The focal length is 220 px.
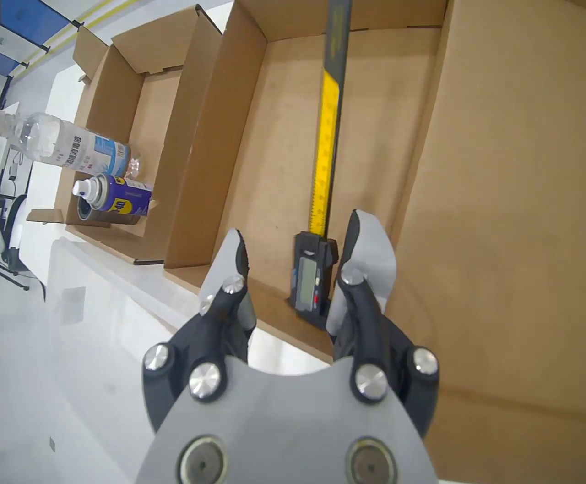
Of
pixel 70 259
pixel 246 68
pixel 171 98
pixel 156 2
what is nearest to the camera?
pixel 246 68

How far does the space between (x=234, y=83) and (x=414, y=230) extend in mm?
251

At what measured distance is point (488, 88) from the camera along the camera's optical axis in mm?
132

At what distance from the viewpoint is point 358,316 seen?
7.4 cm

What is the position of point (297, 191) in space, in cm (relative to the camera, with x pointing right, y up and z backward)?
(0.5, 4.7, -24.4)

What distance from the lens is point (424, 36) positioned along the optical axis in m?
0.200

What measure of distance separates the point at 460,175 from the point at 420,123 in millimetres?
91

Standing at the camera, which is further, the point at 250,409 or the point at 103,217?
the point at 103,217

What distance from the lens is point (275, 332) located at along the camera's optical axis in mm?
173

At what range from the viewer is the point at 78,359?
311mm

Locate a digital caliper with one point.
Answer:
[327, 137]

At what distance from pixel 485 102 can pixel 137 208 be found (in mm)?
357

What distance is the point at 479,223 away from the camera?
5.20 inches

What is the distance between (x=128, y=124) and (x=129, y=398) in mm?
442

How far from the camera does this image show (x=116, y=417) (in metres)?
0.246

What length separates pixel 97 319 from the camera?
34.5cm

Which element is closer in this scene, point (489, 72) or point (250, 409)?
point (250, 409)

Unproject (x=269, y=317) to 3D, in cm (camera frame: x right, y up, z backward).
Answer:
(-1.9, -7.2, -18.8)
